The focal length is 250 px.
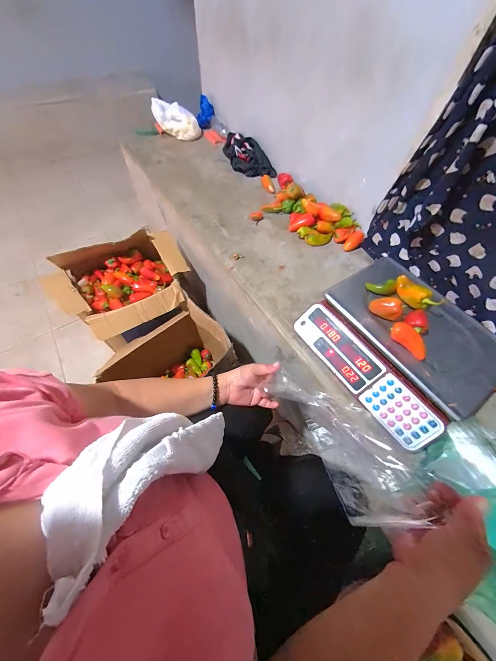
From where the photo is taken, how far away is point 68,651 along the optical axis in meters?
0.116

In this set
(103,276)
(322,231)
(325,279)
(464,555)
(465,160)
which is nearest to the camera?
(464,555)

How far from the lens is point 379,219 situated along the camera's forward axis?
2.295 ft

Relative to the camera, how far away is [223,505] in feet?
1.074

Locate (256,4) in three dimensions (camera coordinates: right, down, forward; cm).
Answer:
(2.6, -96.8, 75.2)

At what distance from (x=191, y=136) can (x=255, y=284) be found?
0.896 m

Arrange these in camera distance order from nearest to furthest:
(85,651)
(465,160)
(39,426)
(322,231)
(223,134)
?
(85,651)
(39,426)
(465,160)
(322,231)
(223,134)

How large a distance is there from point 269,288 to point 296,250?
7.32 inches

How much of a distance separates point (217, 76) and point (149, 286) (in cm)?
90.5

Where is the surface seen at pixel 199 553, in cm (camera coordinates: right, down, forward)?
(-4.0, 18.4, 20.9)

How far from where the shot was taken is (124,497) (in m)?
0.158

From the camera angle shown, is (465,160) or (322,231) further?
(322,231)

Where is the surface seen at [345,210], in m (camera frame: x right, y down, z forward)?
(0.310, -0.381, 0.803)

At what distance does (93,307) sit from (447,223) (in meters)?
1.050

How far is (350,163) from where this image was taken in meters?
0.824

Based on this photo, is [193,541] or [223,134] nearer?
[193,541]

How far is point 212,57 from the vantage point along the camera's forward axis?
99.2 centimetres

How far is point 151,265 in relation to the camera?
3.302 feet

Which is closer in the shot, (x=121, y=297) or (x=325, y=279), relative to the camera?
(x=325, y=279)

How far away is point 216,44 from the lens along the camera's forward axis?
0.943 meters

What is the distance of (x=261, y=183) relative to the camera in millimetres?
943

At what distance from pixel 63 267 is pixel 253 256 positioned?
2.329 feet

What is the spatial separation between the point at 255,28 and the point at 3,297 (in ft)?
5.099
